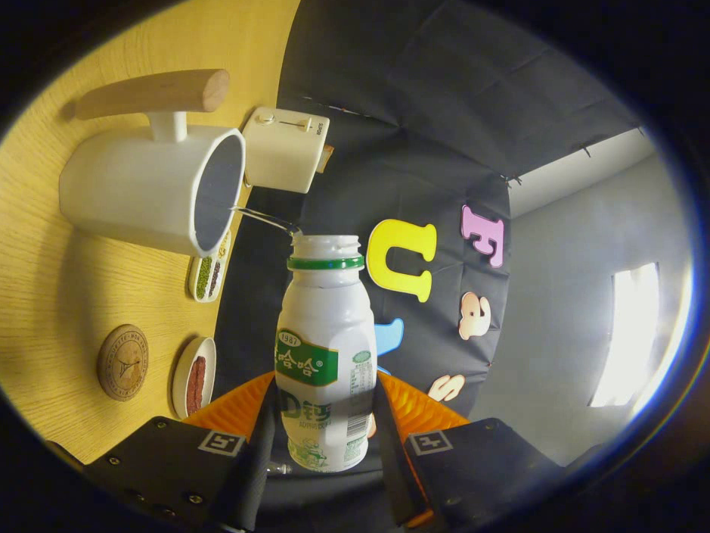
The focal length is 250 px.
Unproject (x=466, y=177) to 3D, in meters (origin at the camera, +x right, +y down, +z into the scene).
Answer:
(0.561, -0.505, 1.074)

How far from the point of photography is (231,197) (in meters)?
0.13

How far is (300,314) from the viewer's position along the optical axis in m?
0.10

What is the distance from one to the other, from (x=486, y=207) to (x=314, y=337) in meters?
1.26

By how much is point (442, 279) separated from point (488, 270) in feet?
0.95

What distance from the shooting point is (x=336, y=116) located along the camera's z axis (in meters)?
0.90

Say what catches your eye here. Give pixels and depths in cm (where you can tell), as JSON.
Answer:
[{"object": "reddish filling", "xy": [194, 377]}, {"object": "bright window", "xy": [630, 335]}, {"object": "round brown coaster", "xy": [122, 362]}, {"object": "cream box-shaped appliance", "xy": [286, 150], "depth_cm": 39.4}, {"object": "white cup", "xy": [150, 188], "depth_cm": 6.6}, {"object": "small white bottle", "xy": [323, 350], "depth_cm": 10.0}]

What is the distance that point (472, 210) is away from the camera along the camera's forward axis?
3.459 ft

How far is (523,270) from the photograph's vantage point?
1.72 metres

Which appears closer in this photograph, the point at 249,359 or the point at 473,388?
the point at 249,359

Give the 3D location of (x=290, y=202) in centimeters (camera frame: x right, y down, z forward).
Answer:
(-21.2, -25.0, 79.4)

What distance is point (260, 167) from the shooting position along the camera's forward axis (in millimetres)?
451

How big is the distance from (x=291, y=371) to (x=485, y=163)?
1443 mm

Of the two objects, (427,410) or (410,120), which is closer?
(427,410)

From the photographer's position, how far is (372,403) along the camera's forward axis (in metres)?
0.12

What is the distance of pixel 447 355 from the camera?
3.035 ft

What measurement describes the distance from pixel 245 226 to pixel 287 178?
1.049ft

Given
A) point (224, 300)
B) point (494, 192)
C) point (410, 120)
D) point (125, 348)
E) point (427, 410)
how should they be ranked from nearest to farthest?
point (427, 410), point (125, 348), point (224, 300), point (410, 120), point (494, 192)
